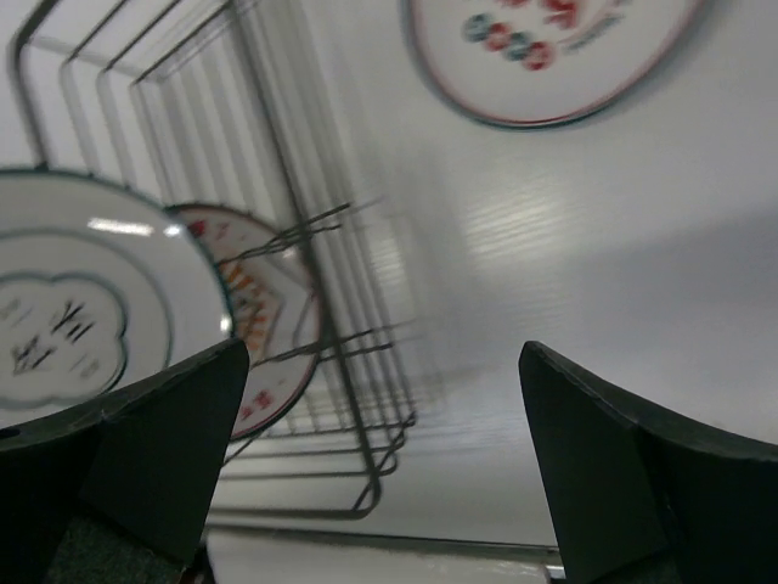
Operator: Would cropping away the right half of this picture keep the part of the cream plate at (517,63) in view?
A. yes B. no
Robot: B
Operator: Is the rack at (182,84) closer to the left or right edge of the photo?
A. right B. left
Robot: B
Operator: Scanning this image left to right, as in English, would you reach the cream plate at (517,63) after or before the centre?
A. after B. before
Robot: A
